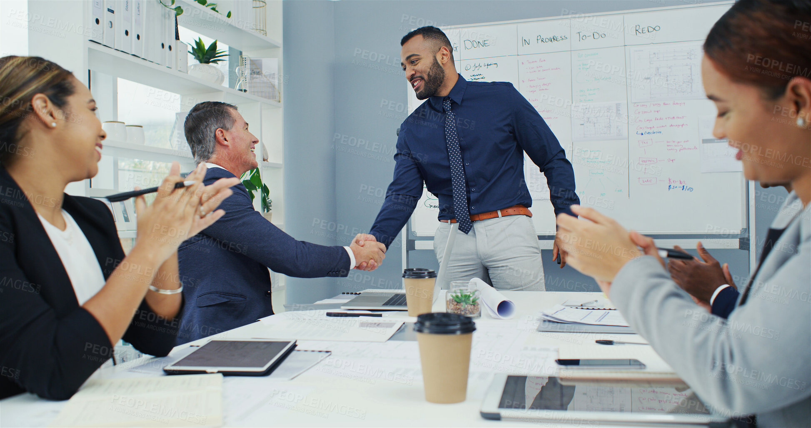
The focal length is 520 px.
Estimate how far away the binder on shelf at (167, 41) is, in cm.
255.3
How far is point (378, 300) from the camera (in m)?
1.580
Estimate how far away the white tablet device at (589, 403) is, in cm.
64.8
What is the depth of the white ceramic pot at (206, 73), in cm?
284.6
